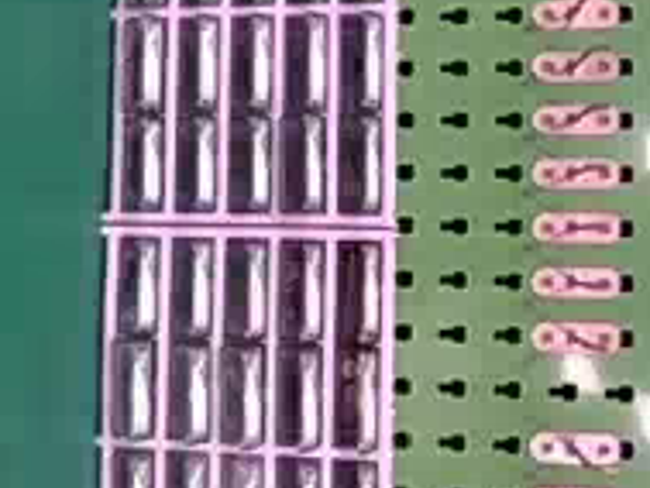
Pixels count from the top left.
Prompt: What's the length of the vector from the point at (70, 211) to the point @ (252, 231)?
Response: 5.1 inches

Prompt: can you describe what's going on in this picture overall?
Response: a framed grid of dark, shiny compartments with bright white streaks fills the middle of the view. to its right is a panel with rows of dark keyhole-shaped marks and a column of rounded pieces with dark squiggles, and on the left is a plain, blurry area.

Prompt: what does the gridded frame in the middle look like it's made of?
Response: probably plastic

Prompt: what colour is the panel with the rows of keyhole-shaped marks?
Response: green

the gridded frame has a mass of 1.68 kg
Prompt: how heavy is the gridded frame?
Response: the gridded frame has a mass of 1.68 kg.

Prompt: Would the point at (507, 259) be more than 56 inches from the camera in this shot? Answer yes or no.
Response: no

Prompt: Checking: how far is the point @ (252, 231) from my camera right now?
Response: 21.8 inches

